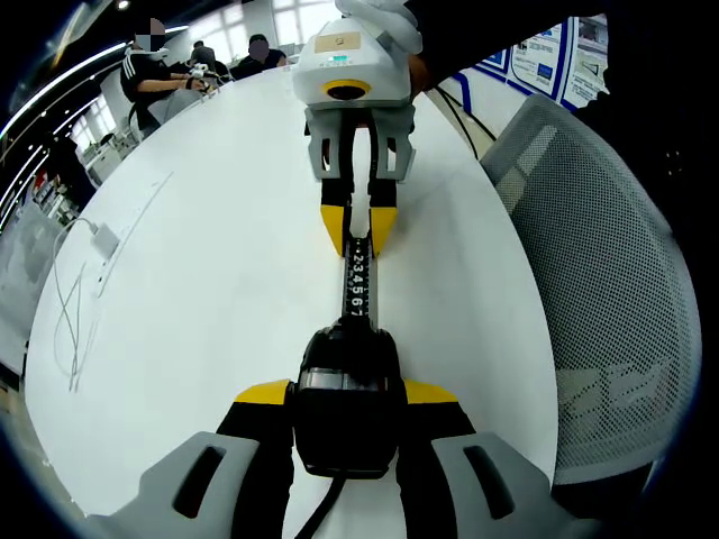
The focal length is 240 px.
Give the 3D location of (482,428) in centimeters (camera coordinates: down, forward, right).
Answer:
(11.9, 13.4, 9.9)

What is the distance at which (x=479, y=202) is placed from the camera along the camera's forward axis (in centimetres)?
25.5

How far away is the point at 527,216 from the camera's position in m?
0.243

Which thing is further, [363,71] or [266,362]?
[266,362]

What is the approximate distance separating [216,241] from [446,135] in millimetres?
401

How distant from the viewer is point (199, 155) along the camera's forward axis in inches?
14.96

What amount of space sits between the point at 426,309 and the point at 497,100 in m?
2.678

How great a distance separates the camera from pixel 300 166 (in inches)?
12.12

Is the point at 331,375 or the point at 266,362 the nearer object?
the point at 331,375

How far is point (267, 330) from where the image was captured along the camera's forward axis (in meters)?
0.184

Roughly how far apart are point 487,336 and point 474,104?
302.9 centimetres

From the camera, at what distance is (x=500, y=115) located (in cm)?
165.0

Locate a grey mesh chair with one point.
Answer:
(607, 326)

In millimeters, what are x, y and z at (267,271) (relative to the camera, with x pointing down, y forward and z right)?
(-2, 215, -81)

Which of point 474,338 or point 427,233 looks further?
point 427,233

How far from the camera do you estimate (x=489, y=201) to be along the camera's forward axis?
25.5cm

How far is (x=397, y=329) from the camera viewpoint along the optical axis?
0.591 feet

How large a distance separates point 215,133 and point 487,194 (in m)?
0.604

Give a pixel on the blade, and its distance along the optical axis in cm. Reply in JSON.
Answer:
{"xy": [357, 282], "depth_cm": 19.3}
